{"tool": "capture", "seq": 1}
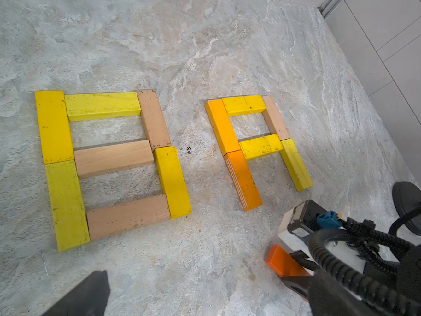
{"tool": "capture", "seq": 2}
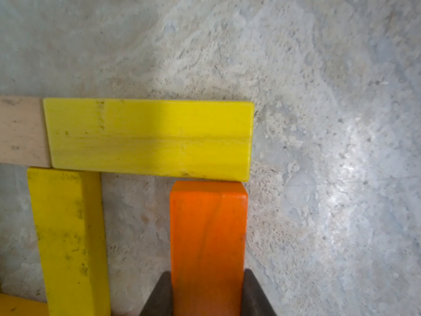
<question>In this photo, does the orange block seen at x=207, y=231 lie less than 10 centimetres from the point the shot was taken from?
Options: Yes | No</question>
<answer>Yes</answer>
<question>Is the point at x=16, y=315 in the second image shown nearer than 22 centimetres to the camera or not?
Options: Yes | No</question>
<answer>Yes</answer>
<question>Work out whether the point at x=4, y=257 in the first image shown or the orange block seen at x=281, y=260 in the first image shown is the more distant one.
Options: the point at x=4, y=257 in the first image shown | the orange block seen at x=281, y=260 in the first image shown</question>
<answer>the orange block seen at x=281, y=260 in the first image shown</answer>
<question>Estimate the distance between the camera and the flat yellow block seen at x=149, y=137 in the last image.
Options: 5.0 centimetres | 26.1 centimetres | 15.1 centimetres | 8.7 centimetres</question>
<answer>8.7 centimetres</answer>
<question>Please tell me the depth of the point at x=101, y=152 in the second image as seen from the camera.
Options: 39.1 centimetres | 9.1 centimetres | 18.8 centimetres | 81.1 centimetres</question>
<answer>9.1 centimetres</answer>
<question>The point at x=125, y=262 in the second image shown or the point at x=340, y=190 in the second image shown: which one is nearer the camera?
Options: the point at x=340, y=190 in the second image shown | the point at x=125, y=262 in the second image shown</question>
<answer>the point at x=340, y=190 in the second image shown</answer>
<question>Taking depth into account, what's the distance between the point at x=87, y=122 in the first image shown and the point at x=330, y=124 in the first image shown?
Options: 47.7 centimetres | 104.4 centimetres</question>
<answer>47.7 centimetres</answer>
